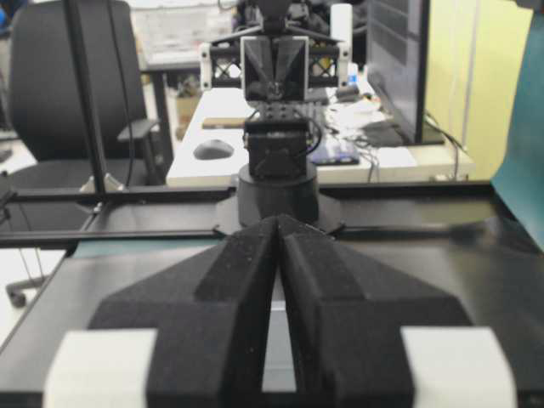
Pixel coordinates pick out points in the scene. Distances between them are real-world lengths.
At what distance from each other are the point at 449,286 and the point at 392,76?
28.62 inches

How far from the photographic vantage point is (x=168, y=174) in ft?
3.574

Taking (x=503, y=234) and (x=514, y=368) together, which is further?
(x=503, y=234)

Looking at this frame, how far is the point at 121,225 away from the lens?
2.699 feet

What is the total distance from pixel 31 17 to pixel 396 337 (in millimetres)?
1741

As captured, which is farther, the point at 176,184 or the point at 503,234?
the point at 176,184

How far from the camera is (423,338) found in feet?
0.254

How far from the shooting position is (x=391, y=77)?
1296mm

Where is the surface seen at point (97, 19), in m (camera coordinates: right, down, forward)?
(-0.465, -0.523, 1.497)

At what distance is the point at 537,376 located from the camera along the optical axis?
1.825 feet

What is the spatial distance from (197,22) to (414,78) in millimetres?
1055

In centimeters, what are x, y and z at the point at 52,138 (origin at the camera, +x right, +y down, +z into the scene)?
(-61.8, -20.8, 157.6)

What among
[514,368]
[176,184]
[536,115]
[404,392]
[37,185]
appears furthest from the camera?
[37,185]

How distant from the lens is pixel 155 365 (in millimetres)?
79

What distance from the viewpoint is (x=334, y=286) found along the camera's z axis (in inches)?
3.65

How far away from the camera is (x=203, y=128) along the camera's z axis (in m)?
1.342

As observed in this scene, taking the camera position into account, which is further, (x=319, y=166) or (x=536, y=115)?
(x=319, y=166)

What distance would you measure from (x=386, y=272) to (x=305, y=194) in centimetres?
66.5

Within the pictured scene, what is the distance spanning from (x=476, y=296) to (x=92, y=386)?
66.2 cm

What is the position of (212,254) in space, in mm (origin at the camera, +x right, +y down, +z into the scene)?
(-11, 9, 114)

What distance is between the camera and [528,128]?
81.8cm

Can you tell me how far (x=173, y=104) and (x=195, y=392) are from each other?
7.241 feet

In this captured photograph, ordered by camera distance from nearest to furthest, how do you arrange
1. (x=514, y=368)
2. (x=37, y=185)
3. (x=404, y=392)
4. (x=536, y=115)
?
(x=404, y=392), (x=514, y=368), (x=536, y=115), (x=37, y=185)
